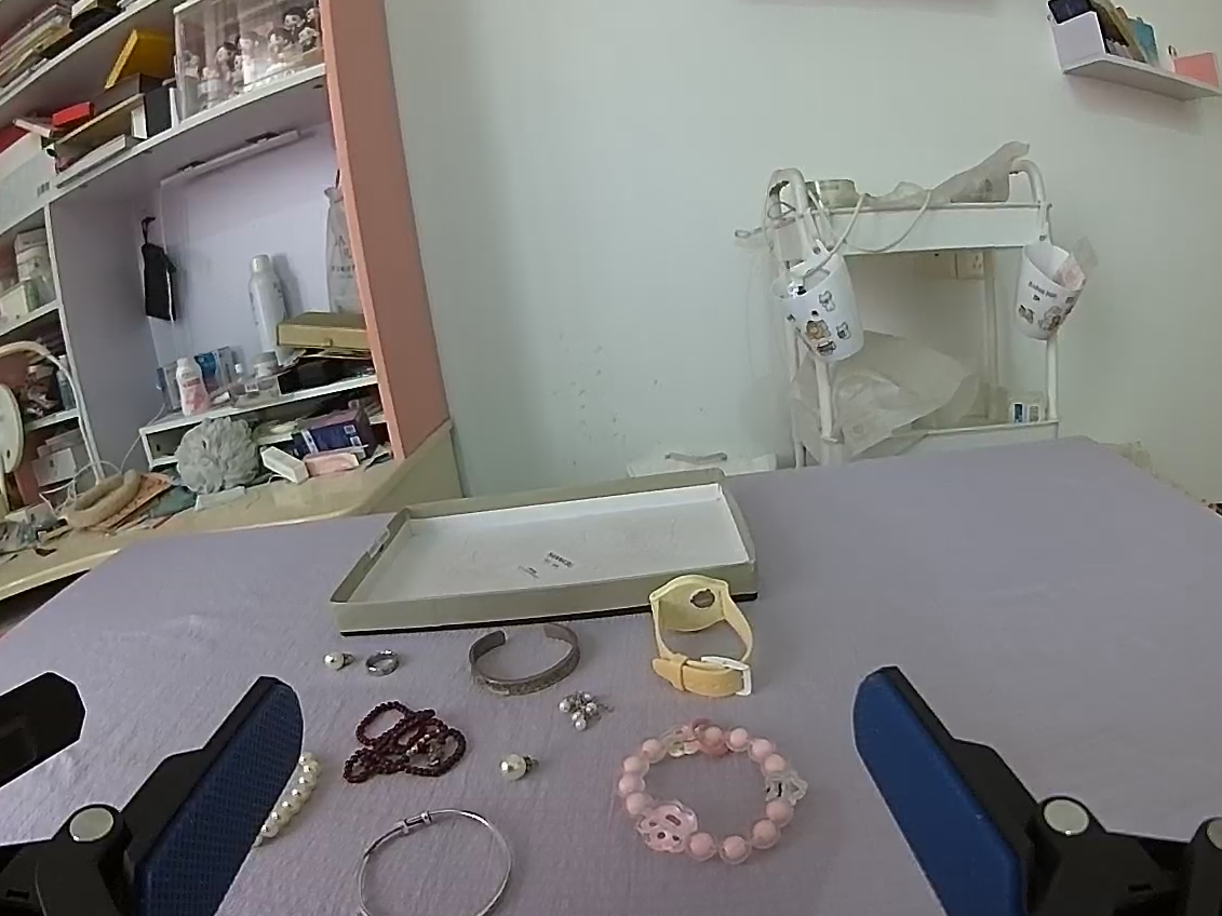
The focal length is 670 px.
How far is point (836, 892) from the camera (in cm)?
20.9
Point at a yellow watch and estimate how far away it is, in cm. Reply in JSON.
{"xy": [700, 632], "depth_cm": 40.0}
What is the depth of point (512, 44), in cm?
93.0
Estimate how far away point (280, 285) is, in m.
1.067
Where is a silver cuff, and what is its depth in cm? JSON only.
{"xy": [527, 657], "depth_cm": 40.5}
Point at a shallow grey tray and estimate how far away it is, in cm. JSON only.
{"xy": [473, 614], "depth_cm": 43.9}
